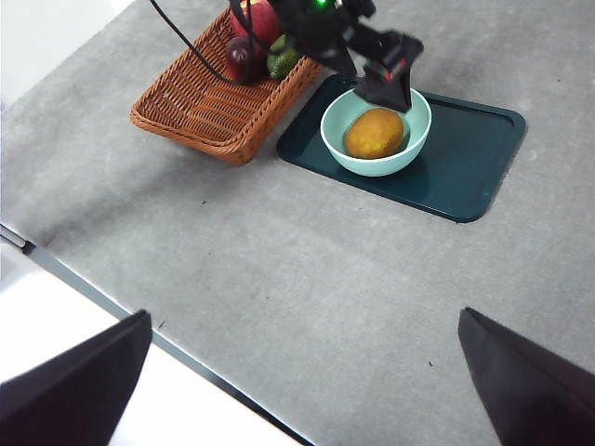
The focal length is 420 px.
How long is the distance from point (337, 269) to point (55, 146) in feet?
1.631

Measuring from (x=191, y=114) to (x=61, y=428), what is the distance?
0.568 m

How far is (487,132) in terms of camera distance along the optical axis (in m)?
0.485

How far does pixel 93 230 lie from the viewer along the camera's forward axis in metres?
0.537

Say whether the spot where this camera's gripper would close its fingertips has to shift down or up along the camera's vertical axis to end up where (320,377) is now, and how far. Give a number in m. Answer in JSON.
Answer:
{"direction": "down", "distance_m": 0.112}

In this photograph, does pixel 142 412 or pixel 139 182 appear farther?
pixel 139 182

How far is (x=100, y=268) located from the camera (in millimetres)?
503

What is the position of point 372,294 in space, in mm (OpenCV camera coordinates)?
(67, 72, 414)

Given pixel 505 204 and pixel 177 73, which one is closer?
pixel 505 204

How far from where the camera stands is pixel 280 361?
39.7 cm

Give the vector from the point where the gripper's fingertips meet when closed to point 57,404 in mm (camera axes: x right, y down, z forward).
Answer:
(-50, 7, -40)

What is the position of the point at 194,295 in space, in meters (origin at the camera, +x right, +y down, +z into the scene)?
(-0.119, 0.080, 0.455)

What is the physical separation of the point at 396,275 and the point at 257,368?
0.162 m

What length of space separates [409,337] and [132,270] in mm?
319

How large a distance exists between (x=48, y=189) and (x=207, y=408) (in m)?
0.409

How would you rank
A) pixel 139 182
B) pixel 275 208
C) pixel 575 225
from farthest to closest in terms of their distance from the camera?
pixel 139 182
pixel 275 208
pixel 575 225

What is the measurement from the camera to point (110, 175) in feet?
1.925

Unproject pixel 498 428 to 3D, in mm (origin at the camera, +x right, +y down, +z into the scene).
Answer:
(47, 51, 103)

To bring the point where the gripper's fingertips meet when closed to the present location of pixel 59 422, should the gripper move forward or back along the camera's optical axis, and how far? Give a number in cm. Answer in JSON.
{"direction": "back", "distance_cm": 3.9}

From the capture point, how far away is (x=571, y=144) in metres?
0.457

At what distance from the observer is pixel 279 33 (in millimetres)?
614

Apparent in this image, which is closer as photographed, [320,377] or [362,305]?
[320,377]

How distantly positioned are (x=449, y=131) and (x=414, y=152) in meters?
0.088

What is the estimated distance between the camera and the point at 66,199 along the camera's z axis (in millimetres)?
579

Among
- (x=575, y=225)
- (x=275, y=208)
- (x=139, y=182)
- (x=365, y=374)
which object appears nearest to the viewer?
(x=365, y=374)

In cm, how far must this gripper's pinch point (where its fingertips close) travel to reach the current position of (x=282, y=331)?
30.1

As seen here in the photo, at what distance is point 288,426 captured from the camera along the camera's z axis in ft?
1.202
